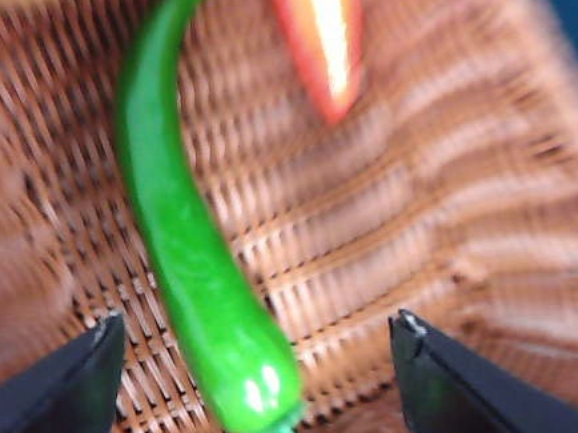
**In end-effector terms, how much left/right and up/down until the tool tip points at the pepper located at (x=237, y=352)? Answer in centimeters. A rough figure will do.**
left by 1 / down by 3

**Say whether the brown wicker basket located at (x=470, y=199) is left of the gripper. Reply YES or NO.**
NO

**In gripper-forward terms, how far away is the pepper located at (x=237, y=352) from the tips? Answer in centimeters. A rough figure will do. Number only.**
4

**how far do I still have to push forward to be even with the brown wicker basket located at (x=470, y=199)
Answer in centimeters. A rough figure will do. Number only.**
9

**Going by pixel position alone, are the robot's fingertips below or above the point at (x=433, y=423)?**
above

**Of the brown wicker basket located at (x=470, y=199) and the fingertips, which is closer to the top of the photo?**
the brown wicker basket located at (x=470, y=199)

